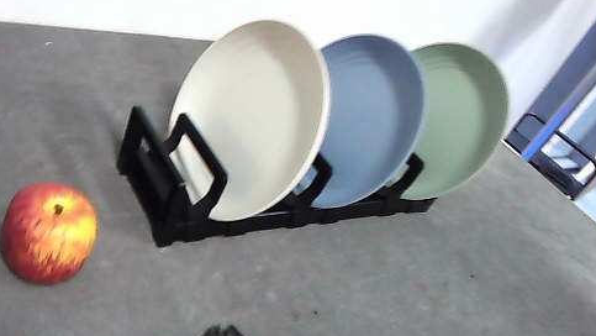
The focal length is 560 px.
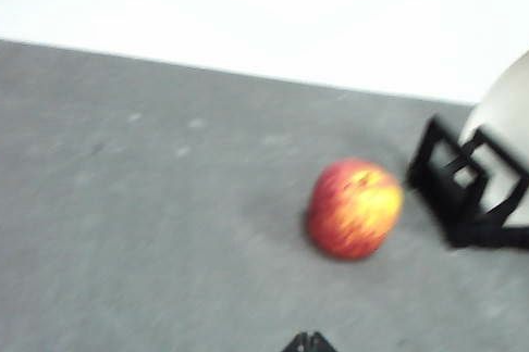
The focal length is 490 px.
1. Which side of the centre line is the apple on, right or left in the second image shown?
right
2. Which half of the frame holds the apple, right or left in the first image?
left
